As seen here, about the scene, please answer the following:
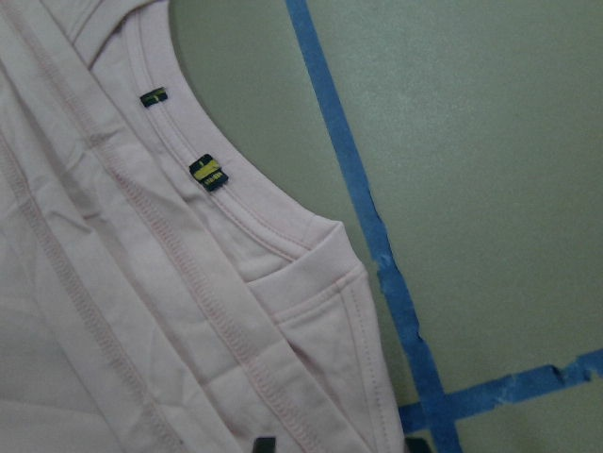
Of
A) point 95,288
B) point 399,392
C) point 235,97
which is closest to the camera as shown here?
point 399,392

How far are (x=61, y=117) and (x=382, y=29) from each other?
0.541 feet

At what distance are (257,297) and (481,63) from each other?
149 millimetres

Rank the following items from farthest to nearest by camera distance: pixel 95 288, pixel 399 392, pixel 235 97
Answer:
pixel 235 97
pixel 95 288
pixel 399 392

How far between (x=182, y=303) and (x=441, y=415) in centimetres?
11.3

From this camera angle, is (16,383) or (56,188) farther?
(56,188)

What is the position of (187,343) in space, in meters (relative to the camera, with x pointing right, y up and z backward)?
(-0.048, -0.049, -0.181)

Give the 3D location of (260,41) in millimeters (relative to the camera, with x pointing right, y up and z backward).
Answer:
(-21, 92, -218)

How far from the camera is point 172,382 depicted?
6.97 inches

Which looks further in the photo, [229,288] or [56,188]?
[56,188]

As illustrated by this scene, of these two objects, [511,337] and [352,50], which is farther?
[352,50]

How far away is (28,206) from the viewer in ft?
0.67

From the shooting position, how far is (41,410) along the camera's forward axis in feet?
0.59

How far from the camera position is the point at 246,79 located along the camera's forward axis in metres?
0.21

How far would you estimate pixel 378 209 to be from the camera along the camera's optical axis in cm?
19.0

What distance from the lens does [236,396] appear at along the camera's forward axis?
17.3 centimetres

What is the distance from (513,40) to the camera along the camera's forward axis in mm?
206

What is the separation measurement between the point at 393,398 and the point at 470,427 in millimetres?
30

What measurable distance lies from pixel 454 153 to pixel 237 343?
125 millimetres

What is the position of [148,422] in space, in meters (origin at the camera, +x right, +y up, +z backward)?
(-0.062, -0.079, -0.174)

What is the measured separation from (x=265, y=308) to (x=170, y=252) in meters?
0.05

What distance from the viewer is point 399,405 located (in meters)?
0.17

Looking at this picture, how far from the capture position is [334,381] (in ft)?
0.56
